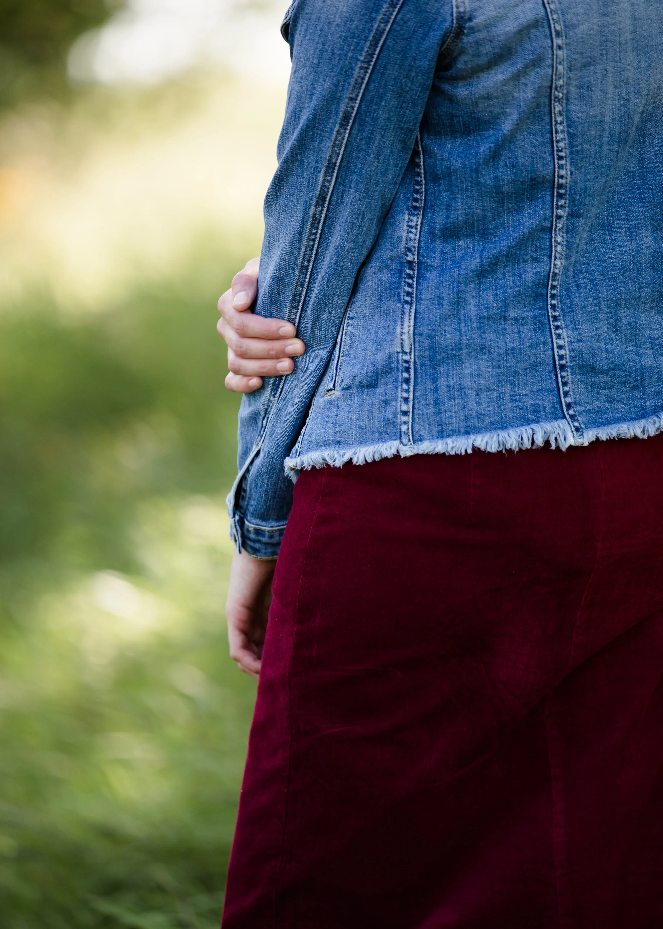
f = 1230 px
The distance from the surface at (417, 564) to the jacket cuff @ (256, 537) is 0.31 metres.
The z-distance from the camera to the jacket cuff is 1.83 metres.
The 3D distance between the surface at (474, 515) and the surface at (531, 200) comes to 0.42 metres.
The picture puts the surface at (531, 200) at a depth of 1.62 metres.
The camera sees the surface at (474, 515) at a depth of 1.60 metres.
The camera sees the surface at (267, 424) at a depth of 1.77 metres.
